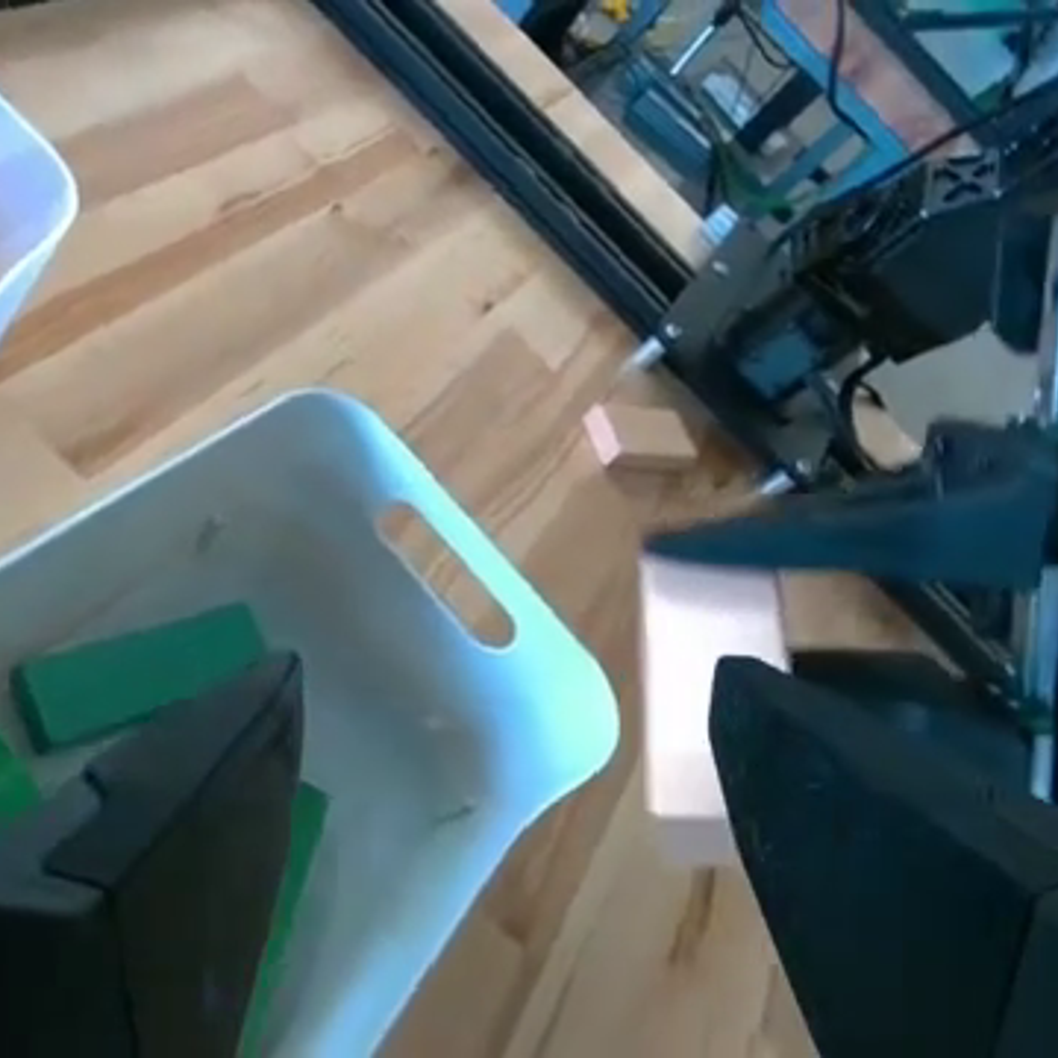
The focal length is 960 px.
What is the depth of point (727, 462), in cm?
54.3
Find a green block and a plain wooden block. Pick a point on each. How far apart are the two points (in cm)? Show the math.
Green block: pixel (89, 689), depth ≈ 26.6 cm
Plain wooden block: pixel (639, 436), depth ≈ 48.8 cm
Offset in the image plane ≈ 22.2 cm
Depth offset = 48.8 - 26.6 = 22.2 cm
Straight-line distance = sqrt(offset in the image plane^2 + depth offset^2) = sqrt(22.2^2 + 22.2^2) = 31.4 cm
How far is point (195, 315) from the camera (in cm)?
37.7
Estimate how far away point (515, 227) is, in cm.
54.3
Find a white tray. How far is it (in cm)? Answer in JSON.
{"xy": [462, 730], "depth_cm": 32.4}
